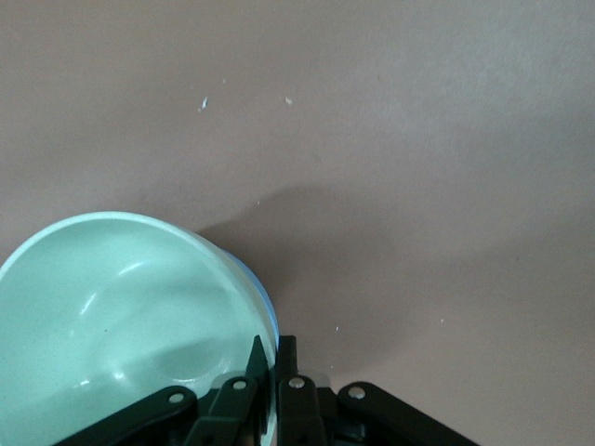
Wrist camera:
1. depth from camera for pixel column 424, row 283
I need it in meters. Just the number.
0.221
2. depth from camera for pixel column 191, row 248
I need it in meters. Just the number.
0.179
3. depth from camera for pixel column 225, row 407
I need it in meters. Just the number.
0.104
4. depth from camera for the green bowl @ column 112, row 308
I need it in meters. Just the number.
0.181
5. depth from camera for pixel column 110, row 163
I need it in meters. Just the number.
0.244
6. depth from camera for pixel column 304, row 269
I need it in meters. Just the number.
0.231
